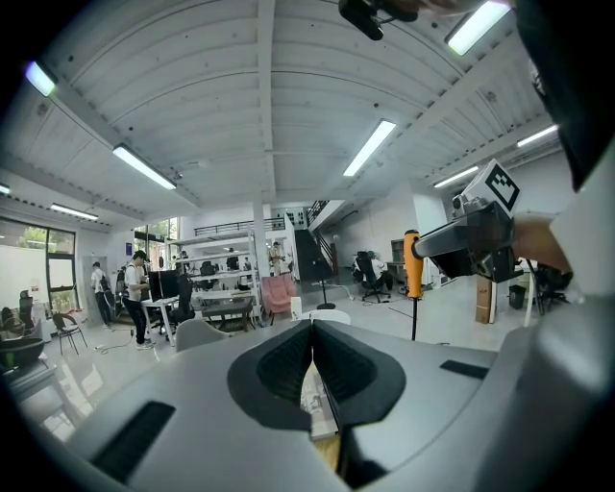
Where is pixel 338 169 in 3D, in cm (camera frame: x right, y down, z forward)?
(59.6, -162.2, 276.7)

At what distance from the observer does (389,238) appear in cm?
408.8

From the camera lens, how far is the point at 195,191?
260.8 centimetres

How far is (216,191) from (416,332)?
14.645 feet

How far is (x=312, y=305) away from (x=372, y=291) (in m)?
1.518

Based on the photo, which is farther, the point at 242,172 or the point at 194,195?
the point at 194,195

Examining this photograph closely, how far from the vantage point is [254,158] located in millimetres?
2088

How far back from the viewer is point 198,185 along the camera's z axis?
7.984 feet

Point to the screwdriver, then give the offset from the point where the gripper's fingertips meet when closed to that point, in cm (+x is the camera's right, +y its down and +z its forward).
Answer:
(413, 264), offset (13.6, -3.0, 6.7)

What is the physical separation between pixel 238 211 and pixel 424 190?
7576 mm

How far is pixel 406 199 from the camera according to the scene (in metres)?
3.261

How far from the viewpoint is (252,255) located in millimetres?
2710

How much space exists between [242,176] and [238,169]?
0.761 feet

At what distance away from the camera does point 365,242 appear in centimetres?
523.3

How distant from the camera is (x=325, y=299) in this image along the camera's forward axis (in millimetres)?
3091

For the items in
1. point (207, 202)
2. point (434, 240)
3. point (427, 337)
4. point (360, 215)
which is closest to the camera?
point (434, 240)

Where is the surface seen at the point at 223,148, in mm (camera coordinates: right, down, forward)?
(-1267, -1463, 1706)

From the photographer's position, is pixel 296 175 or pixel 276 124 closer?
pixel 276 124
